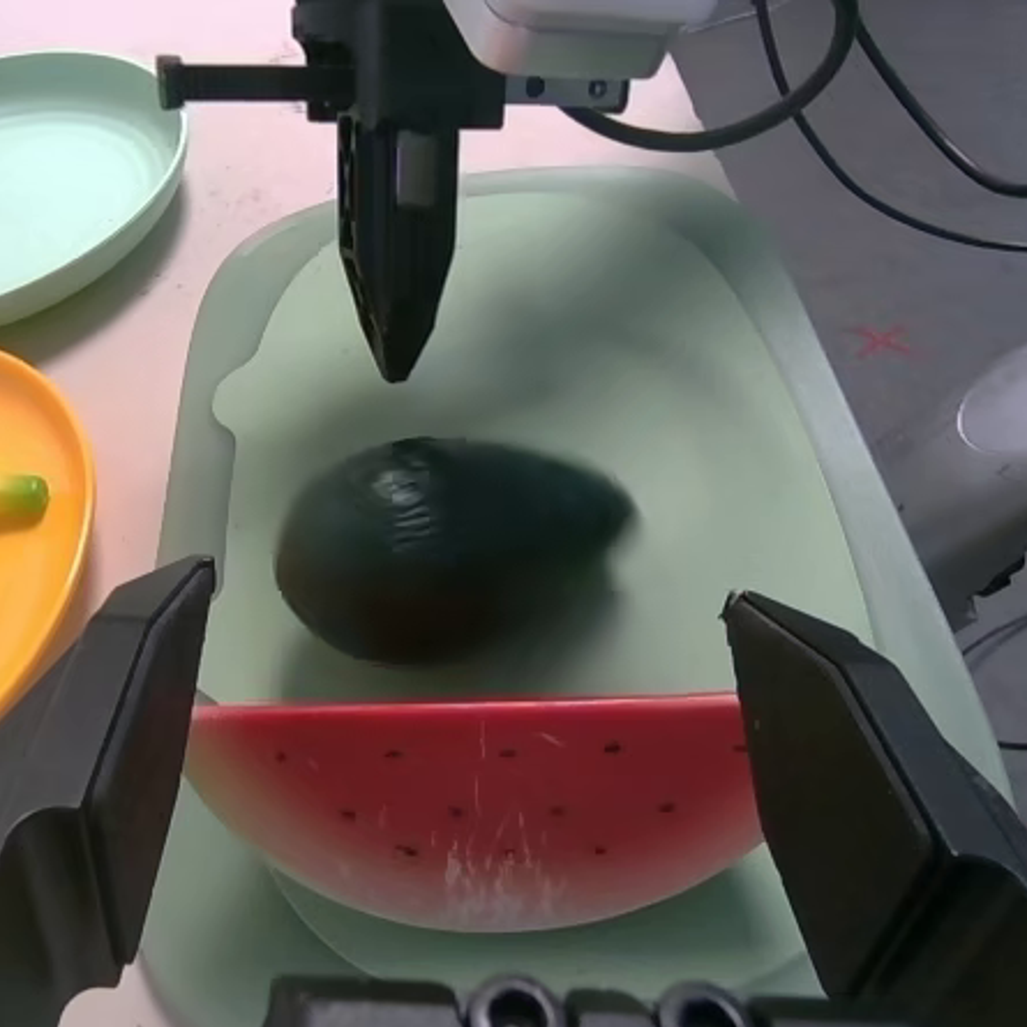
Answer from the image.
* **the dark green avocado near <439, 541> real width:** 5.9 cm
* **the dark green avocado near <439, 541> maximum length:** 9.0 cm
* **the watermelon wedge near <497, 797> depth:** 15.1 cm
